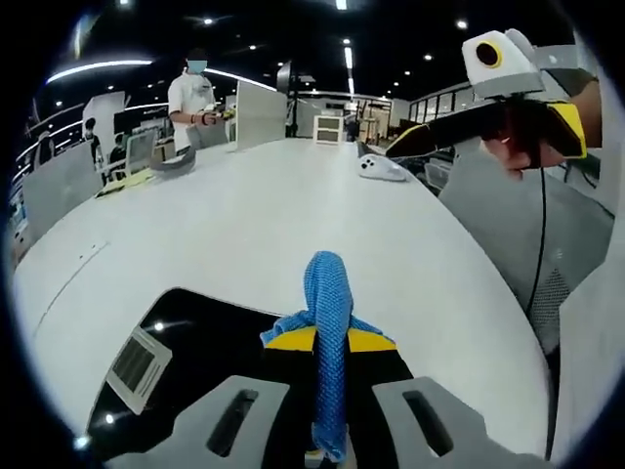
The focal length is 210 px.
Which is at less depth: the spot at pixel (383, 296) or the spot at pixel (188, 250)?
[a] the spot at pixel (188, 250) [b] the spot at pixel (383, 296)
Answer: b
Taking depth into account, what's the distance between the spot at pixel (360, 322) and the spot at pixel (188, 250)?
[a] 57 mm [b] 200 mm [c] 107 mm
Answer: b
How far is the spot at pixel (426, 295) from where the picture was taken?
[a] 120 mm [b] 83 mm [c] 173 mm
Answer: c
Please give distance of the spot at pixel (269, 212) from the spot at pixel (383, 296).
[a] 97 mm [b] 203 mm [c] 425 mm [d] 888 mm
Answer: b
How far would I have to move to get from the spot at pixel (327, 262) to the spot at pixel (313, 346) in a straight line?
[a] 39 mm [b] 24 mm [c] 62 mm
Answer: c
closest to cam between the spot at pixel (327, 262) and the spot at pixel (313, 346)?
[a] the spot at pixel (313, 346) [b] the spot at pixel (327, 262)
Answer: a
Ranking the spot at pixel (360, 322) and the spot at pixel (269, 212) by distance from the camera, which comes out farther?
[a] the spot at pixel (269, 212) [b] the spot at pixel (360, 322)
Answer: a
